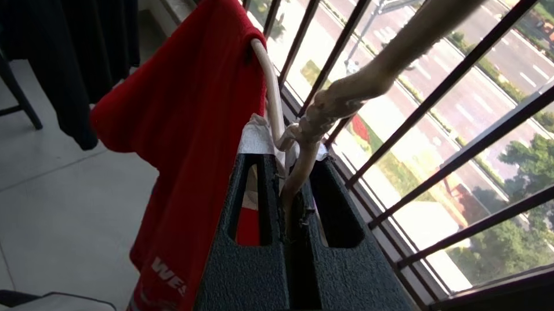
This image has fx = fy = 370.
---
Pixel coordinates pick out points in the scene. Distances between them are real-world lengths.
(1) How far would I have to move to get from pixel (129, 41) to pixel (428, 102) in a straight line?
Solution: 689mm
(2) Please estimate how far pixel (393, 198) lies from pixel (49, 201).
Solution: 1108mm
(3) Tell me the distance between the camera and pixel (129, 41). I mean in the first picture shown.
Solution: 858mm
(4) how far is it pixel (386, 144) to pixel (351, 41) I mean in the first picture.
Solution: 275mm
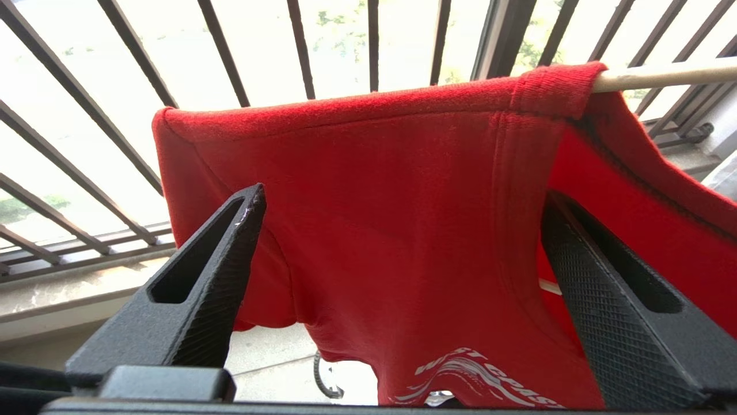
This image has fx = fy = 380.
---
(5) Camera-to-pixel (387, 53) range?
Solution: 757mm
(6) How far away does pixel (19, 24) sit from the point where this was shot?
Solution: 576mm
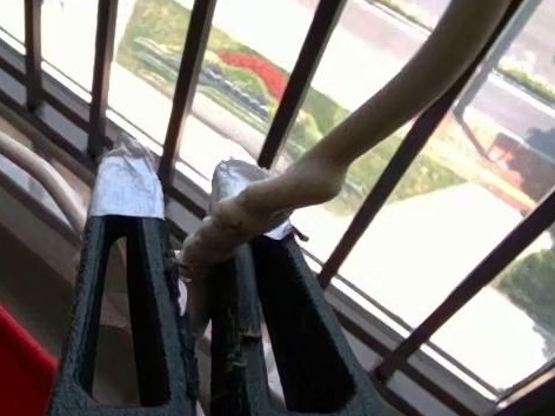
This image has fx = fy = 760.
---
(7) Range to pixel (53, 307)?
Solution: 1332mm
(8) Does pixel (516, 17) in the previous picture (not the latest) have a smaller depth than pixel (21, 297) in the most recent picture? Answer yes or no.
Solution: yes
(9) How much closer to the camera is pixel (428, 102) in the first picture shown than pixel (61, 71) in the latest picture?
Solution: 328mm
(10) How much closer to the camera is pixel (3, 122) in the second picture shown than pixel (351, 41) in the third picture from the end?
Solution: 248mm
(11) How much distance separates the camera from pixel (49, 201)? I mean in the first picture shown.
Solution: 1239mm
